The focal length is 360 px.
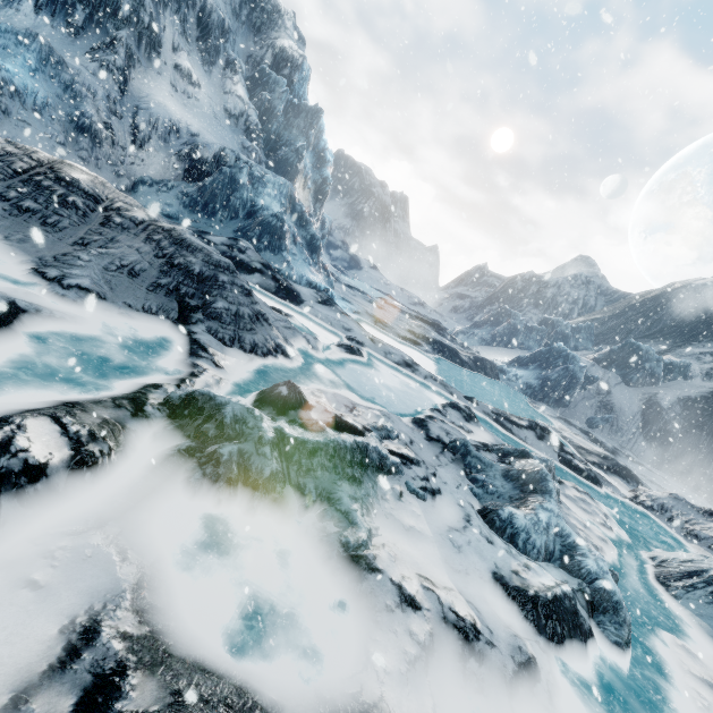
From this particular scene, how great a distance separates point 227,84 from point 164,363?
35.8m

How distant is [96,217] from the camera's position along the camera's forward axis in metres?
9.32

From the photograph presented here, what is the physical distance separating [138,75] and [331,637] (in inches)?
1279

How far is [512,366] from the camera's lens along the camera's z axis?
37.6m

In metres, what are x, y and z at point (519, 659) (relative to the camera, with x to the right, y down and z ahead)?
(1.98, 3.68, 4.42)

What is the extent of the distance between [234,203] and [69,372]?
18.8 m

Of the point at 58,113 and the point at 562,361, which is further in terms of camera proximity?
the point at 562,361

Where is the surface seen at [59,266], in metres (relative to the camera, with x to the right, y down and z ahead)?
(-5.87, -1.77, 7.17)

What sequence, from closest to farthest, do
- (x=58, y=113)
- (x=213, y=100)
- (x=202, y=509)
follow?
(x=202, y=509), (x=58, y=113), (x=213, y=100)

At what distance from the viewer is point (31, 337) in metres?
5.34

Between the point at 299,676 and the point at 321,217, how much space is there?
147 ft

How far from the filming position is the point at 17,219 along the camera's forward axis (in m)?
7.99

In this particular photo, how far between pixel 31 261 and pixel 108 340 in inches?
104

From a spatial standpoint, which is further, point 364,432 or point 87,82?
point 87,82

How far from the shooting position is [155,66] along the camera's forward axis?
83.7ft

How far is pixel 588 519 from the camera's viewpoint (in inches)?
427

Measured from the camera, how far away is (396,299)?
67.2 metres

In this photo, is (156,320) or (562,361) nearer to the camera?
(156,320)

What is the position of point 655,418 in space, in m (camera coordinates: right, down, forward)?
(27.62, 5.76, 33.50)

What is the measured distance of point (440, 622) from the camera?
14.2ft

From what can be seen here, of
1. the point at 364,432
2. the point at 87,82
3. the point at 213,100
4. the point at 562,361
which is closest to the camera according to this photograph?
the point at 364,432

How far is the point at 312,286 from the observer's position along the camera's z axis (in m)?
21.6

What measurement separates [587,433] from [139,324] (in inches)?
1208
